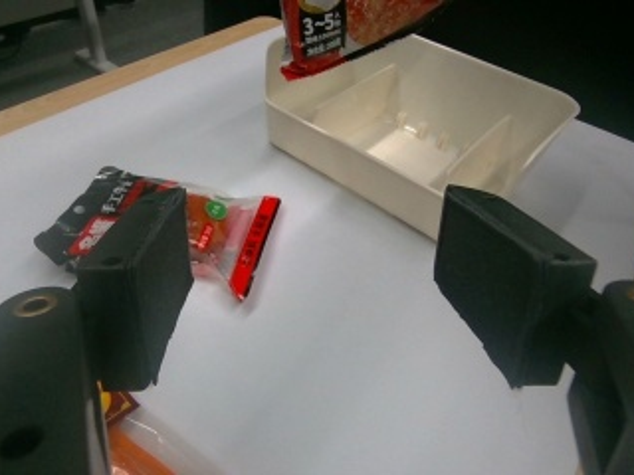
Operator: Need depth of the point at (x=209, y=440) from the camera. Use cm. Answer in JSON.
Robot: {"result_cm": 22.8}
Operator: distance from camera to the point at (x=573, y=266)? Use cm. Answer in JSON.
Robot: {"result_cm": 7.6}
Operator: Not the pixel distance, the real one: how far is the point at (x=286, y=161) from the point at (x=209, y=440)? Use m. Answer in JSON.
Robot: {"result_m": 0.256}
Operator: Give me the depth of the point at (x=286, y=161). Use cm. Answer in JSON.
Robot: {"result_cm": 40.6}
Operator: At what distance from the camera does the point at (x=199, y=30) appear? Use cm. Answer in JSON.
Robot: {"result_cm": 212.2}
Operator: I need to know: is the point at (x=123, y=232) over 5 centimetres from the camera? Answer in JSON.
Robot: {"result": true}
